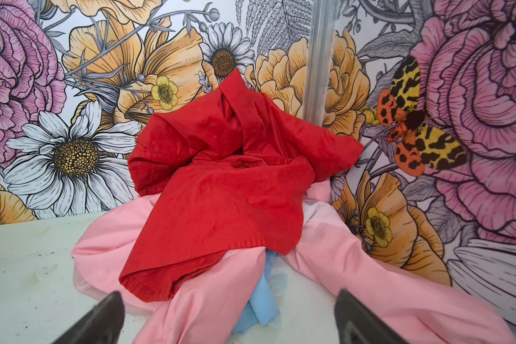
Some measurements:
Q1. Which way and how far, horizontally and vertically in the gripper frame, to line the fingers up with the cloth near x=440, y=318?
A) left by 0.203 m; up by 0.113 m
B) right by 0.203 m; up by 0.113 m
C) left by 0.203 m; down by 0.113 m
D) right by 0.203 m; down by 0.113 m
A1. D) right by 0.203 m; down by 0.113 m

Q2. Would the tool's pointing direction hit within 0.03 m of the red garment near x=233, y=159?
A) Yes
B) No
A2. B) No

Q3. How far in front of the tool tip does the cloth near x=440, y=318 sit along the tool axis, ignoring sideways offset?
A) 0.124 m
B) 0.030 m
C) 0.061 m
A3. C) 0.061 m

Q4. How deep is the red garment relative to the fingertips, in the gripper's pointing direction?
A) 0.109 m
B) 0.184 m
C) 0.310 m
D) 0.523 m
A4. C) 0.310 m

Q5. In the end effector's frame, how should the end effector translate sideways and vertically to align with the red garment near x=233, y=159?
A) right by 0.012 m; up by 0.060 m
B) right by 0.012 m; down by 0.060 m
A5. B) right by 0.012 m; down by 0.060 m

